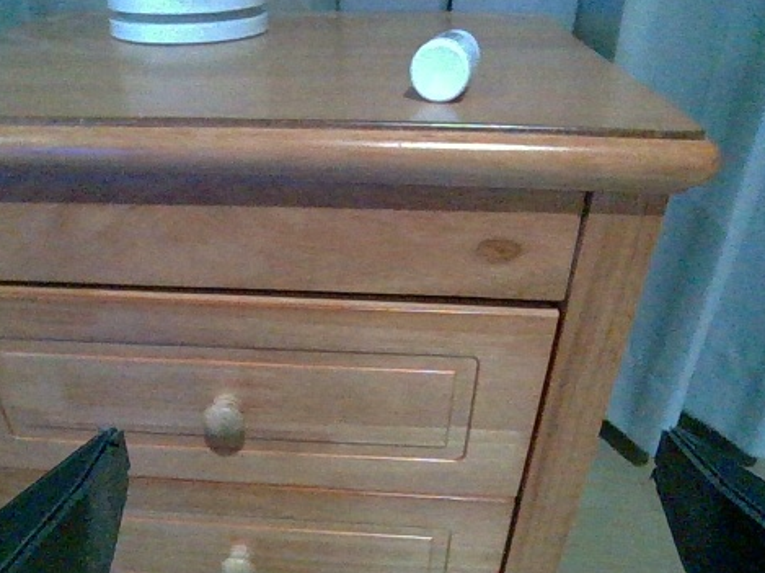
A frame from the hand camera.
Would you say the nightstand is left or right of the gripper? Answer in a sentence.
With respect to the fingers, the nightstand is located on the left.
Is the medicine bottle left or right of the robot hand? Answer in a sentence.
The lateral correction needed for the medicine bottle is to the right.
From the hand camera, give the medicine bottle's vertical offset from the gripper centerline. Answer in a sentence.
The vertical component of the medicine bottle's offset from the gripper axis, in the wrist image, is 1.2 centimetres up.
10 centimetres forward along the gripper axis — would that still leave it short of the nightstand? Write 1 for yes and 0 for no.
1
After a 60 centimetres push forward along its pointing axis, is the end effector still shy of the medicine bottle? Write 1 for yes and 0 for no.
0
